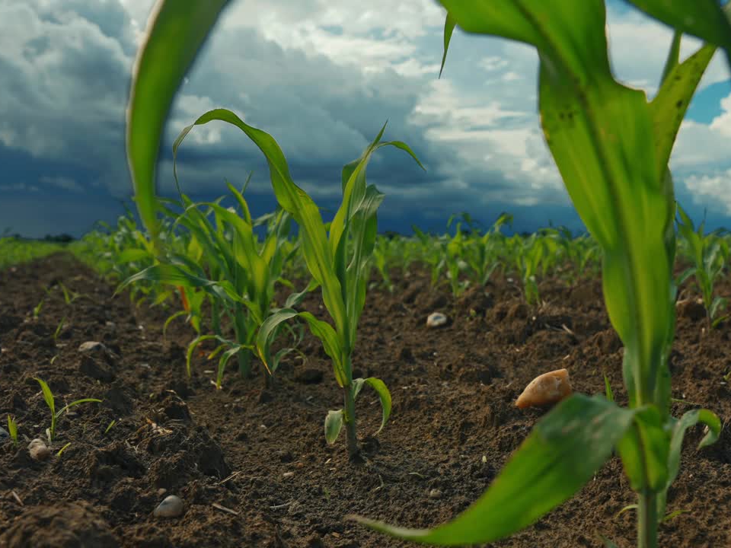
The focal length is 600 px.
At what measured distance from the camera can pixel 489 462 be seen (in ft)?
5.59

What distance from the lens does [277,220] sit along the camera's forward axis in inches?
103

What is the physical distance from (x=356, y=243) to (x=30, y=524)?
96 cm

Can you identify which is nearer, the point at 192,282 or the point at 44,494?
the point at 44,494

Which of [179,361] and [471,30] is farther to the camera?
[179,361]

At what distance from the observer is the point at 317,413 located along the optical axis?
7.16ft

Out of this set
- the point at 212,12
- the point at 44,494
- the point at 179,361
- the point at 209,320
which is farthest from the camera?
the point at 209,320

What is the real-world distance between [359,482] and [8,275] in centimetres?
590

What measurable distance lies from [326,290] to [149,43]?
114 centimetres

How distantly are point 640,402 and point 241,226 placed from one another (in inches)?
64.9

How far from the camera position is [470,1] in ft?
2.49

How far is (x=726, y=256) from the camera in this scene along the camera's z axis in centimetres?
327

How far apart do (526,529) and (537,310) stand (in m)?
1.96

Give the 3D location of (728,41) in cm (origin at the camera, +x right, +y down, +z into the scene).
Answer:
(42, -27, 67)

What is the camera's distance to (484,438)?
1.83 meters

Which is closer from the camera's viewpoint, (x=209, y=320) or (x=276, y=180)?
(x=276, y=180)

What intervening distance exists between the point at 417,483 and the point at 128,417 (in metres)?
1.01

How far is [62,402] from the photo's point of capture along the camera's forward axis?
209 cm

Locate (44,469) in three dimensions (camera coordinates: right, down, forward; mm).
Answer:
(-802, 490, 1563)

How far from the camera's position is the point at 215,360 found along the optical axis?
9.77 feet

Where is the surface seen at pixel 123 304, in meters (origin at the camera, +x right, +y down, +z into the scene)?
(-1.78, 0.23, 4.58)

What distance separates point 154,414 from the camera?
1.99m

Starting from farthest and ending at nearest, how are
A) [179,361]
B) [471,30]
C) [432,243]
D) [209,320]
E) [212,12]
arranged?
1. [432,243]
2. [209,320]
3. [179,361]
4. [471,30]
5. [212,12]
